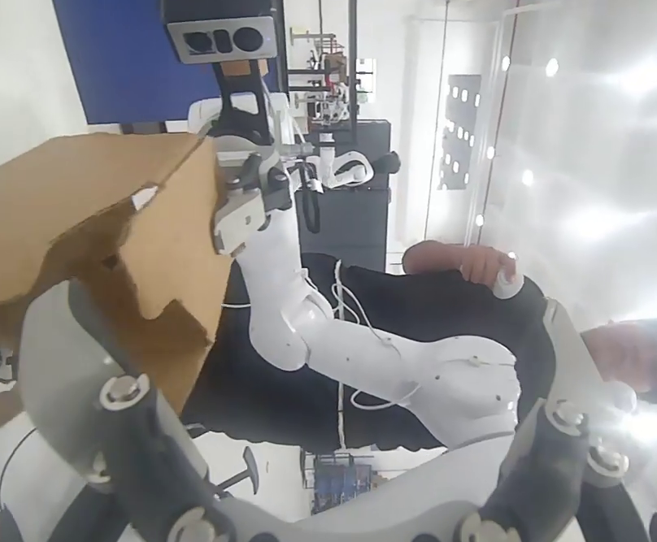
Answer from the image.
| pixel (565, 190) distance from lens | 547 centimeters. |
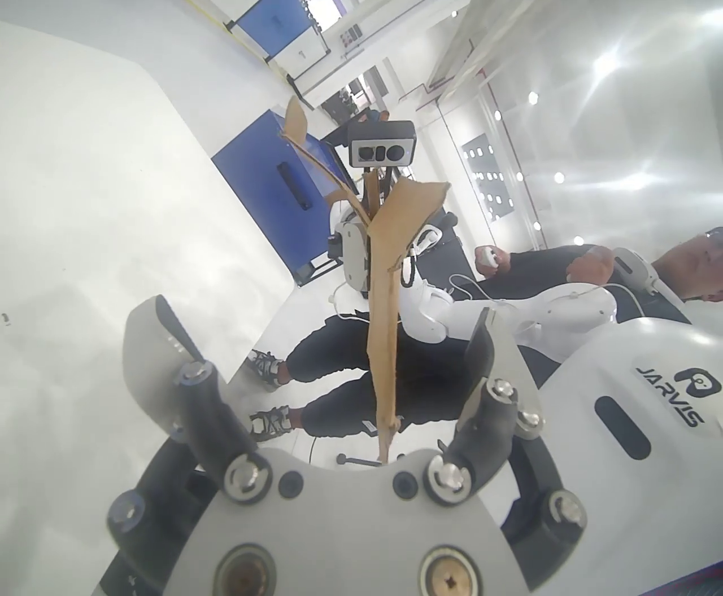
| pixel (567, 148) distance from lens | 478 centimeters. |
